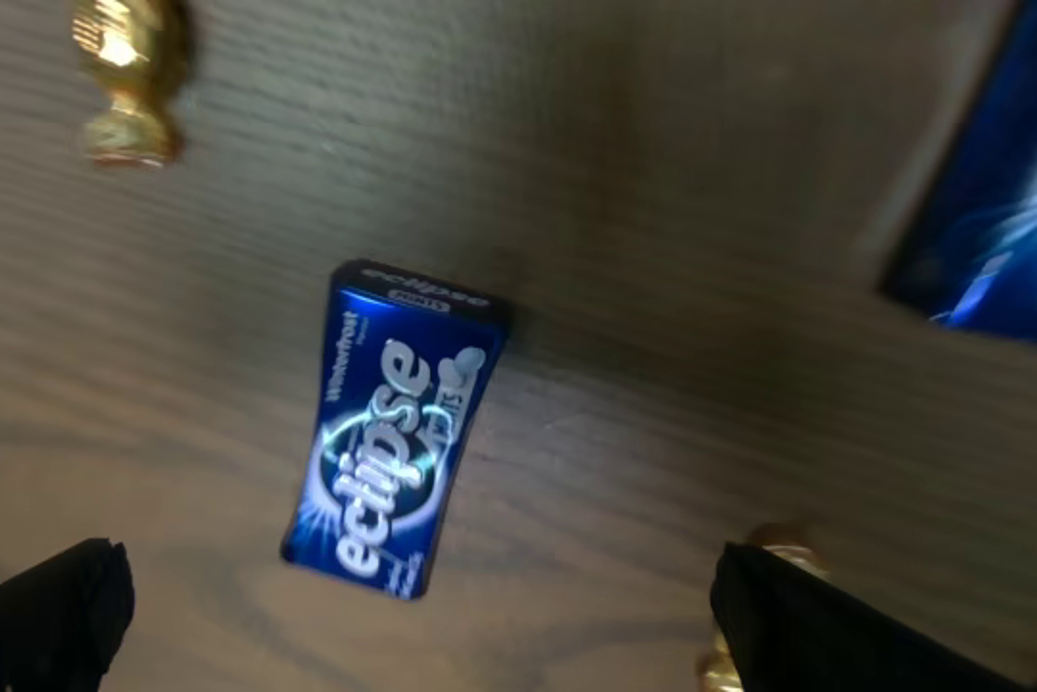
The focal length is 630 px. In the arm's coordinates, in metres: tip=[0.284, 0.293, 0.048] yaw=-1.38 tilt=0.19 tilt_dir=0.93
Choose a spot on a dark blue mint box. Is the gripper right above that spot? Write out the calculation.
Dark blue mint box: pixel (417, 329)
Where the gripper would land: (461, 405)
Error right in the picture ≈ -0.011 m
Error up in the picture ≈ 0.018 m
Picture right, in the arm's axes = (cos(yaw), sin(yaw)) = (cos(-1.38), sin(-1.38)) = (0.190, -0.982)
Picture up, in the arm's axes = (-sin(yaw), cos(yaw)) = (0.982, 0.190)
Move = error right × picture right + error up × picture up = -0.011 × (0.190, -0.982) + 0.018 × (0.982, 0.190) = (0.016, 0.014) m
Goal = tip + move = (0.284, 0.293) + (0.016, 0.014) = (0.300, 0.307) m
Length of the move = √(0.016² + 0.014²) = 0.021 m
Lined up (within 0.02 m)? 0.021 ≥ 0.02, so no
